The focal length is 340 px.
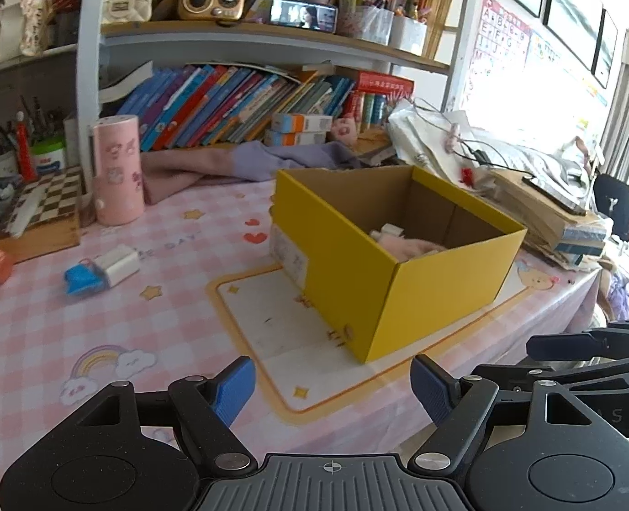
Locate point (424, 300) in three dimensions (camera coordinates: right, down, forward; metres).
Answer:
(0.098, 0.040, 0.293)

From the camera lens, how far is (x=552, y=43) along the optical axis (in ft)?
4.412

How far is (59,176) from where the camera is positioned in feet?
1.685

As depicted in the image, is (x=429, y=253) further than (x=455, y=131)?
No

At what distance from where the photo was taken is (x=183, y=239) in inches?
17.73

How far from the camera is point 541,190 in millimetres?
594

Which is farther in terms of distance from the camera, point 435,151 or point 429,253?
point 435,151

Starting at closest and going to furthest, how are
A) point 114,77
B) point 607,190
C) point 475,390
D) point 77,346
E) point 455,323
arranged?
1. point 475,390
2. point 77,346
3. point 455,323
4. point 114,77
5. point 607,190

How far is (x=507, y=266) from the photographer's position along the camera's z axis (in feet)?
1.232

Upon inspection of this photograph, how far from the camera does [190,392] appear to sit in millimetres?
87

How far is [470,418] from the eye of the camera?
0.226 ft

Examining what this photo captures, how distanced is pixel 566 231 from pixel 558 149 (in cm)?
210.8

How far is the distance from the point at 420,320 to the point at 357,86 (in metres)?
0.751

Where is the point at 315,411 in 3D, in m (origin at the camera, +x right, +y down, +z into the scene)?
(0.000, 0.125, 0.256)

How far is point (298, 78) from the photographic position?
2.536 feet

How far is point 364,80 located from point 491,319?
738 millimetres

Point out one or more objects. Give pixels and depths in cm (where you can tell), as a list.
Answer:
- pink cylinder (117, 170): 42.2 cm
- worktop (36, 329)
- yellow box (424, 279): 27.4 cm
- cream mat (269, 325): 33.3 cm

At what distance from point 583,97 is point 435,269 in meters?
2.788
